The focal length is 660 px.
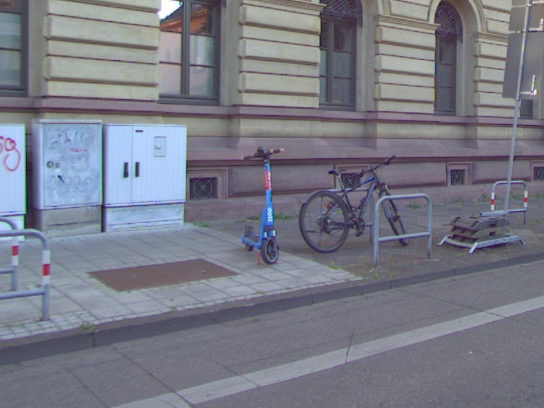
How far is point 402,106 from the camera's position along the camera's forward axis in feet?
41.9

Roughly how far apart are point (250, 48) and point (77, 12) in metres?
2.71

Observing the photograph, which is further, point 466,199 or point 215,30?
point 466,199

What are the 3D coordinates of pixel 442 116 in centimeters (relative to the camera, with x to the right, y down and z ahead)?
(369, -181, 1378)

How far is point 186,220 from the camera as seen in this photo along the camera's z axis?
10164 mm

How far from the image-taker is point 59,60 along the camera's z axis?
9.21 meters

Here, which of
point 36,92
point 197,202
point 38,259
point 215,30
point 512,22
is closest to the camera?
point 38,259

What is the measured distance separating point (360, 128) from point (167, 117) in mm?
3935

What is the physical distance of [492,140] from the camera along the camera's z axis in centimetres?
1423

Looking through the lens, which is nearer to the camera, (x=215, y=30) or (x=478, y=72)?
(x=215, y=30)

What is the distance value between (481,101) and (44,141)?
930 centimetres

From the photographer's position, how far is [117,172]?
9.18 m

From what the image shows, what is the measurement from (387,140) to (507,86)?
3.80 metres

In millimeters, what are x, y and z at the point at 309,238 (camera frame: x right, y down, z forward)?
(456, 381, 7857)

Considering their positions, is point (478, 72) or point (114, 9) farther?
point (478, 72)

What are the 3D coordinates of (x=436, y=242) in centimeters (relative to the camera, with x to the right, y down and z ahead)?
(218, 50, 859)

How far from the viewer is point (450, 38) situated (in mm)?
14223

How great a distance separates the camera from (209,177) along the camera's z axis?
10.7m

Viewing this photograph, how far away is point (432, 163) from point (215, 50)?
195 inches

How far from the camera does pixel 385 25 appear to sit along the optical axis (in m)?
12.3

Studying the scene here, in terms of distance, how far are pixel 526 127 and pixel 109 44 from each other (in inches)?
411

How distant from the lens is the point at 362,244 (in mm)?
8329

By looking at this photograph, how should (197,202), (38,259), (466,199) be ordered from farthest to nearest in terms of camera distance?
(466,199)
(197,202)
(38,259)
